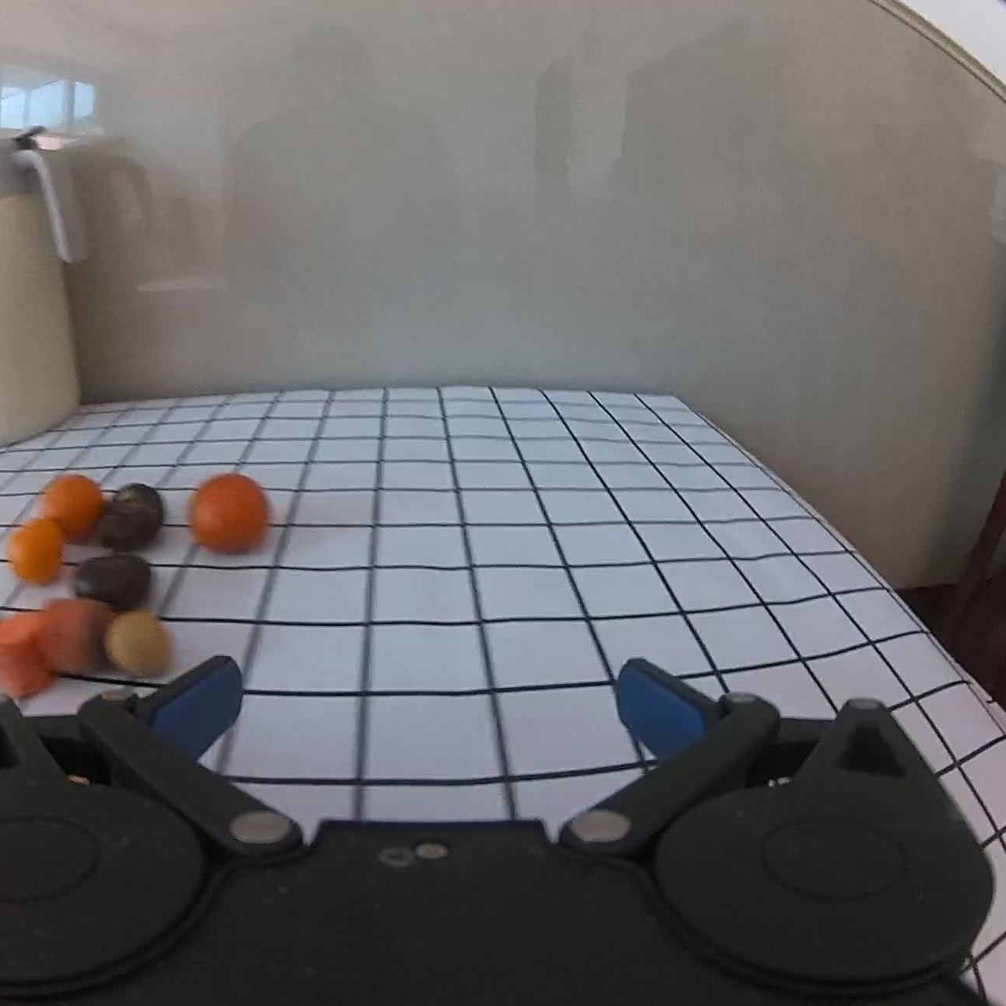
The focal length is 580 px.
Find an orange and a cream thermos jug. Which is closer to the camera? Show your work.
Orange: at (230, 514), depth ≈ 26.5 cm
Cream thermos jug: at (11, 225), depth ≈ 33.1 cm
Depths: 26.5 < 33.1
Closer to the camera: orange
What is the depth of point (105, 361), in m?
0.485
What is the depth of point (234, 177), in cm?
41.6
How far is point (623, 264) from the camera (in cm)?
47.1
